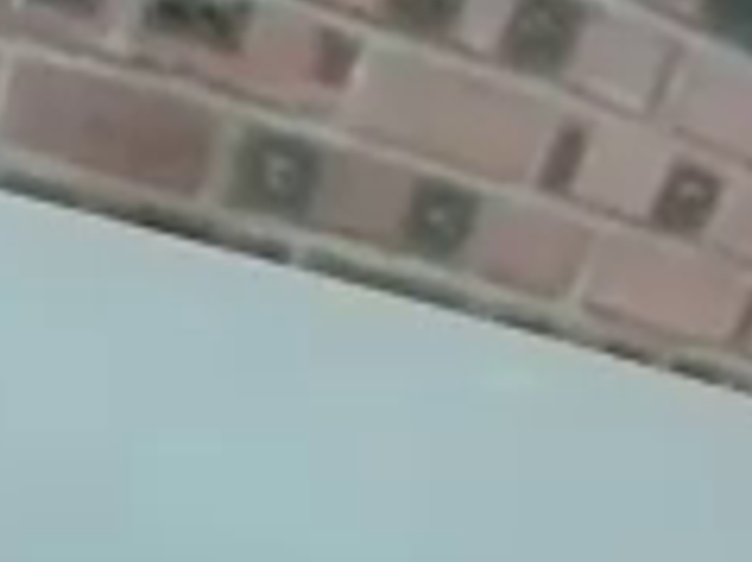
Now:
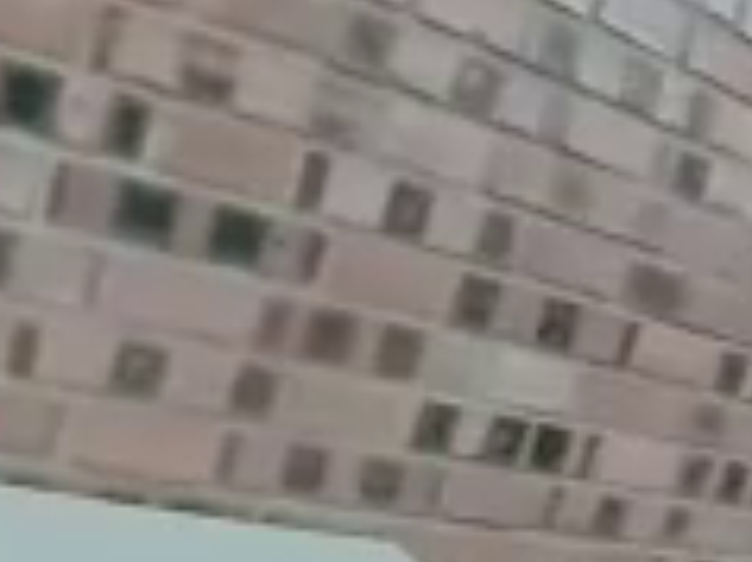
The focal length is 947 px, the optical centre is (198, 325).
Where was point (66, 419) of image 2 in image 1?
[592, 253]
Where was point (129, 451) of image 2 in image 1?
[651, 299]
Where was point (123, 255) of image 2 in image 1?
[703, 51]
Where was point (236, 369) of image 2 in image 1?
out of view
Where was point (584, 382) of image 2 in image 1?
out of view
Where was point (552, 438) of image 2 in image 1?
out of view
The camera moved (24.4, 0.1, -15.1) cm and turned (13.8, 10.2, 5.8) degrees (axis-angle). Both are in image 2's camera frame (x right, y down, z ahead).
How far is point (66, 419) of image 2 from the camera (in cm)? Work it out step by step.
In image 1: (592, 253)
Lens distortion: too large to triangulate
Estimated depth ≈ 73.7 cm
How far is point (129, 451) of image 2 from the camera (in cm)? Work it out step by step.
In image 1: (651, 299)
Lens distortion: too large to triangulate
Estimated depth ≈ 75.8 cm
